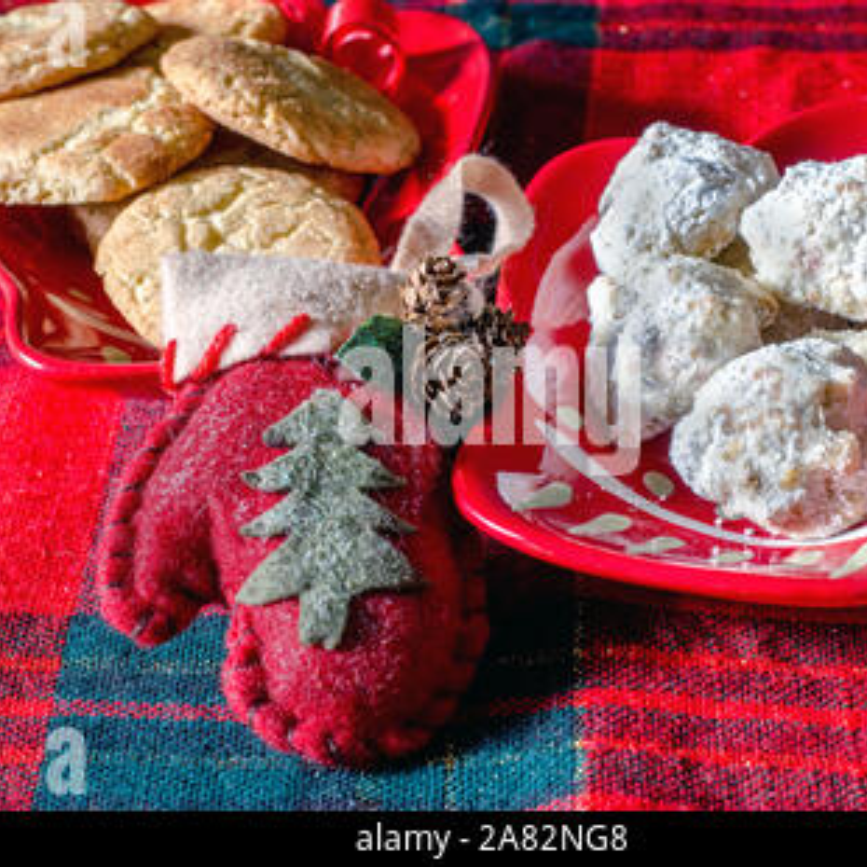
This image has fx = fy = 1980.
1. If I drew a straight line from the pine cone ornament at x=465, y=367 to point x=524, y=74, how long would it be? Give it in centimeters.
18.1 cm
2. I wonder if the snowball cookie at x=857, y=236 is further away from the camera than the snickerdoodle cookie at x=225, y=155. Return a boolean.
False
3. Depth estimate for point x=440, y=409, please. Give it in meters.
0.401 m
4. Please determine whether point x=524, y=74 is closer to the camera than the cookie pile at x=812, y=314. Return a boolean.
False
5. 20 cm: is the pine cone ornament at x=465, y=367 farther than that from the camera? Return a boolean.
True
